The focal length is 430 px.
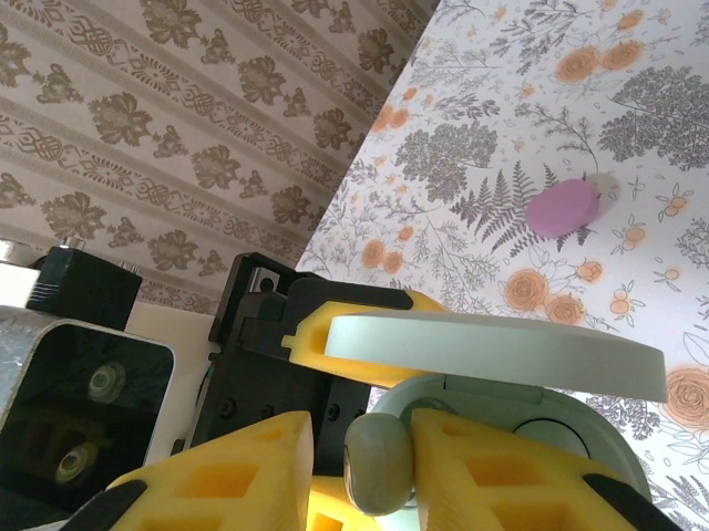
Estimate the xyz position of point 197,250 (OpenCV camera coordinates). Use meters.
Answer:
(-0.247, -0.023, 0.667)

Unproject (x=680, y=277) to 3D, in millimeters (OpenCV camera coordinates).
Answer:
(239, 9, 316)

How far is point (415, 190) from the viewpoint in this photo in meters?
0.545

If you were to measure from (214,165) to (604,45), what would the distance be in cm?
50.4

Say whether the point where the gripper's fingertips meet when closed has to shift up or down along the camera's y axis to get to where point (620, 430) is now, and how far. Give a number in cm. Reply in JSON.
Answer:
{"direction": "down", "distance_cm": 8.5}

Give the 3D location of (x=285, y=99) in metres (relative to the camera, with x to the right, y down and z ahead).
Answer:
(-0.109, -0.250, 0.647)

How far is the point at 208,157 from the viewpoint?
2.045ft

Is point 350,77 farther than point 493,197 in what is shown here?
Yes

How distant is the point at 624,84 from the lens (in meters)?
0.394

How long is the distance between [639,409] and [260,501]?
33.9 cm

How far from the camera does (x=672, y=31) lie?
0.378 m

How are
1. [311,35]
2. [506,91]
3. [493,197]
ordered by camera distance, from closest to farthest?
[493,197] → [506,91] → [311,35]

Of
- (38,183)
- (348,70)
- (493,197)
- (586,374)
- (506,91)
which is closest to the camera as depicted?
(586,374)

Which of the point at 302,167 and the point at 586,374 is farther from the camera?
the point at 302,167

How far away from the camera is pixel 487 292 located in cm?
42.7

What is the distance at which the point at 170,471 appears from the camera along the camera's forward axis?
66mm

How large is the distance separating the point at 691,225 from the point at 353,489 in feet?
1.168

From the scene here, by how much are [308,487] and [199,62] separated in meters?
0.608

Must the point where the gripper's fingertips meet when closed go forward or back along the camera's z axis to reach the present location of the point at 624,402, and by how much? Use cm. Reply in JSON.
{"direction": "forward", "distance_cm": 22.3}

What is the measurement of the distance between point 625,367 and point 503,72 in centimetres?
51.4

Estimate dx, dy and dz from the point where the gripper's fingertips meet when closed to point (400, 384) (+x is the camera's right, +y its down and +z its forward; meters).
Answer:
(0.008, -0.010, 0.000)

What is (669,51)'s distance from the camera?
1.227ft

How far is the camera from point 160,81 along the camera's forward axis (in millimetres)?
554

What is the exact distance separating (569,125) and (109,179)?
55.7cm

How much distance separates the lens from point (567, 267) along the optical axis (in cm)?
37.8

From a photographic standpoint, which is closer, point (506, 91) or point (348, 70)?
point (506, 91)

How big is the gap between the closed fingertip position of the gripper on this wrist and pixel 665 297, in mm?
322
